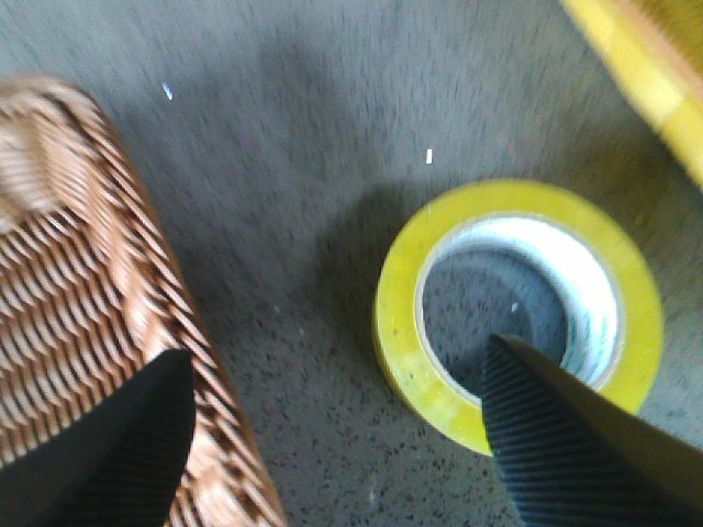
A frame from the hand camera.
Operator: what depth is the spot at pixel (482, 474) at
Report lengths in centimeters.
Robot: Estimated at 24.6 cm.
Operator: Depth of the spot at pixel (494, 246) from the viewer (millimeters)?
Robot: Estimated at 256 mm.
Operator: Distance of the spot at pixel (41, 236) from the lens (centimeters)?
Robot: 25.6 cm or so.
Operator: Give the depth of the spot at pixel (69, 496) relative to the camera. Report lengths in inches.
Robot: Maybe 2.5 in.
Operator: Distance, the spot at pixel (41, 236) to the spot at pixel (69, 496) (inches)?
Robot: My estimate is 8.8 in.
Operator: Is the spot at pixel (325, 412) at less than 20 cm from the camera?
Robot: Nope
